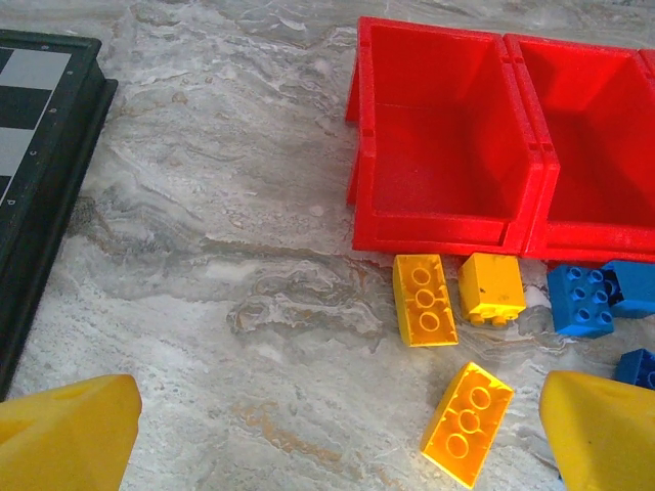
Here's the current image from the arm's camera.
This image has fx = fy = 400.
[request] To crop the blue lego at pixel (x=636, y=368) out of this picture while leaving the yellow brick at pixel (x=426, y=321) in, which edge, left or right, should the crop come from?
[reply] right
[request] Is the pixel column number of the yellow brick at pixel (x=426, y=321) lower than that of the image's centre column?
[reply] no
